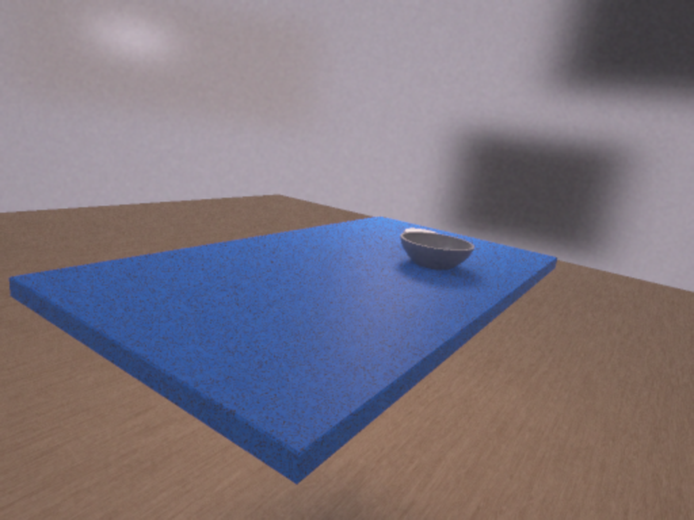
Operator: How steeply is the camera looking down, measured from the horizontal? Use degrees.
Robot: about 16°
